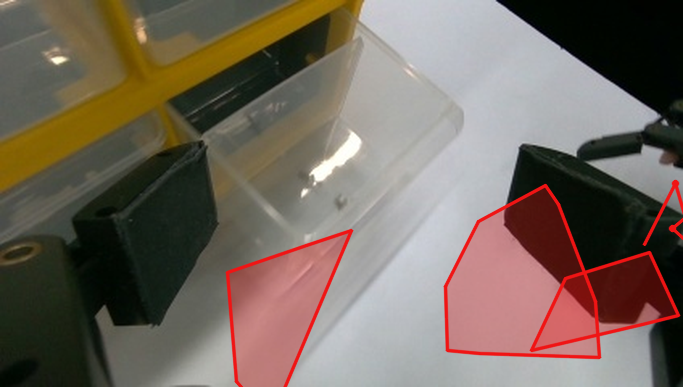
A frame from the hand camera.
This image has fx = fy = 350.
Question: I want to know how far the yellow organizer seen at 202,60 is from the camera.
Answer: ~0.152 m

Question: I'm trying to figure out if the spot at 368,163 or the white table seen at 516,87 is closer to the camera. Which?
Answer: the spot at 368,163

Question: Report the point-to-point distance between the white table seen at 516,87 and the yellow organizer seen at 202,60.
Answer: ~0.324 m

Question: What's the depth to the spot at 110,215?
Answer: ~0.065 m

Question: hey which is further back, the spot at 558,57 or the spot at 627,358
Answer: the spot at 558,57

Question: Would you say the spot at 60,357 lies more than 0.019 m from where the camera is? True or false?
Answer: true

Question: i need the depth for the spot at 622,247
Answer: ~0.066 m

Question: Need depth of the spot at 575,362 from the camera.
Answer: ~0.245 m

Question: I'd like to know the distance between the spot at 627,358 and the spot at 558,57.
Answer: ~0.316 m

